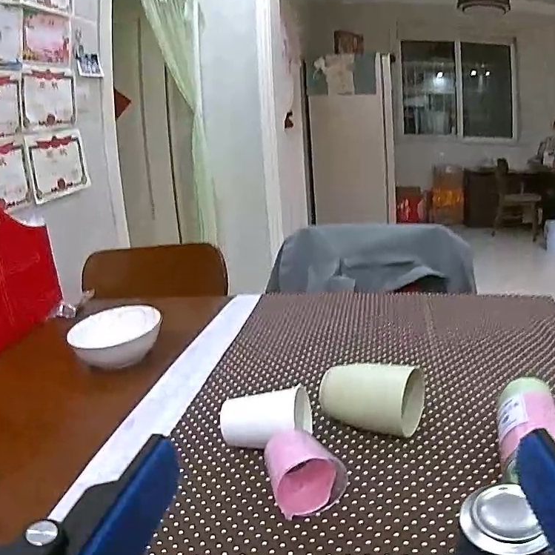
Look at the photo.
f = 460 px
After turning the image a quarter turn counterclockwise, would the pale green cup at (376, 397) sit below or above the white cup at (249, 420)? Above
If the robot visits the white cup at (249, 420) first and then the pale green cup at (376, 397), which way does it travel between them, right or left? Right
